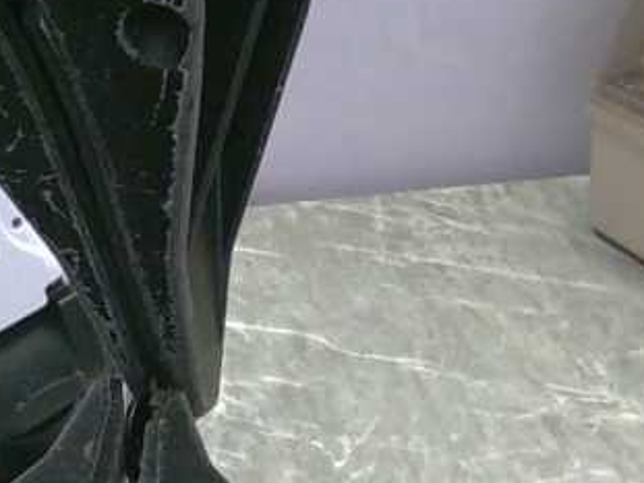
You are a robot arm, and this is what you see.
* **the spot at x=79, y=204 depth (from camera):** 11.8 centimetres
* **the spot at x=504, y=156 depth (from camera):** 76.8 centimetres
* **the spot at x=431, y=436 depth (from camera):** 53.8 centimetres
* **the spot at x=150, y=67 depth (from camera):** 10.2 centimetres
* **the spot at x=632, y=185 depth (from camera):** 62.9 centimetres
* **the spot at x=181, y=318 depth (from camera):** 13.3 centimetres
